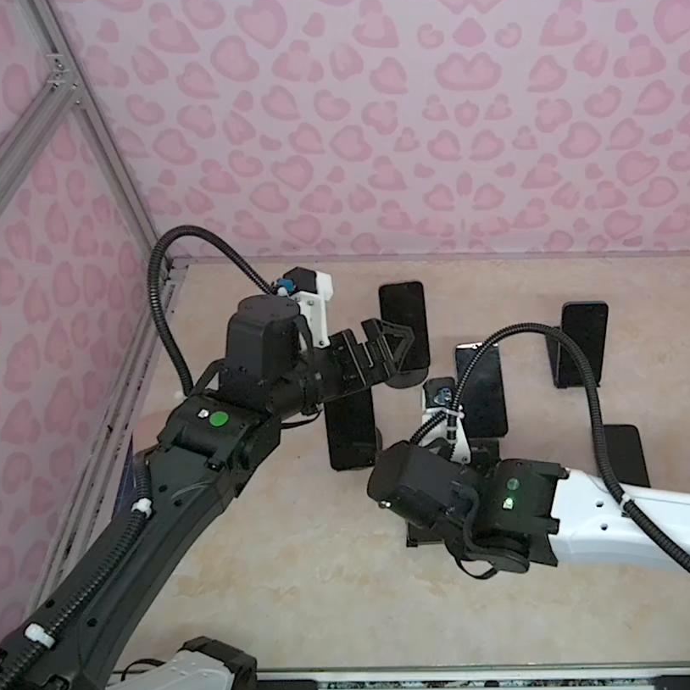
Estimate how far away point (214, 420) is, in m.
0.537
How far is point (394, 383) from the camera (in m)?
1.049
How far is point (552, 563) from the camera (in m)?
0.527
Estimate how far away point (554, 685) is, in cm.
78.0
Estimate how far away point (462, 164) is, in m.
1.108
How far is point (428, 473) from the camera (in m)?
0.546
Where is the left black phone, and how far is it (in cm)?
(350, 424), 90.9 cm
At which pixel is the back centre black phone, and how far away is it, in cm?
(403, 302), 98.7 cm
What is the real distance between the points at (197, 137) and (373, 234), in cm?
35.2
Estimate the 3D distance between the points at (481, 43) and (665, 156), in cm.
38.8
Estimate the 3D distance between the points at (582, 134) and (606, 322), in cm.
33.0
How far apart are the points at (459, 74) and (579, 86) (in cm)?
19.2
